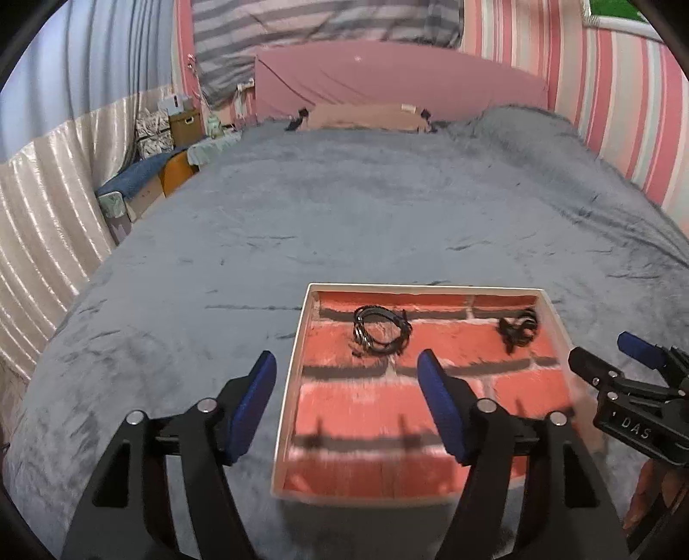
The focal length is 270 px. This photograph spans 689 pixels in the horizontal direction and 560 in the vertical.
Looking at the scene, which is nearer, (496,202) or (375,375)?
(375,375)

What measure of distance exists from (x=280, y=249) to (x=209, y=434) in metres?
0.395

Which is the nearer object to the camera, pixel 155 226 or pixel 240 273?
pixel 240 273

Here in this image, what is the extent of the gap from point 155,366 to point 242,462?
0.172 meters

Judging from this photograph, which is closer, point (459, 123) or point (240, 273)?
point (240, 273)

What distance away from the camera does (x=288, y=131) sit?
114.8 cm

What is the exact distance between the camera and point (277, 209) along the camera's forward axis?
0.541 m

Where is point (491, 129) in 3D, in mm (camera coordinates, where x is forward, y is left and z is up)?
(1079, -779, 814)

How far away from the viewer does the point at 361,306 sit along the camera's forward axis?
13.23 inches

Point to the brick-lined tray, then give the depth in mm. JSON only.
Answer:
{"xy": [297, 345], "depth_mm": 266}

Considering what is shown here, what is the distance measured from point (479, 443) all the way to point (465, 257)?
397 mm

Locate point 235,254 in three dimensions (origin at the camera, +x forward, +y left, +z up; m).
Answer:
(0.430, 0.190, 0.048)

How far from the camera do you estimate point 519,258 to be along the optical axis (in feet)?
1.357

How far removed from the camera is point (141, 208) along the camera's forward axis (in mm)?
1212

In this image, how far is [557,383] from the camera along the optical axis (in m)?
0.234

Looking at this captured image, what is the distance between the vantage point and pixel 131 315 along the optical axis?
0.322 metres

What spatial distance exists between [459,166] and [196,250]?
0.801 m

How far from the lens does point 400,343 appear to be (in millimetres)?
294
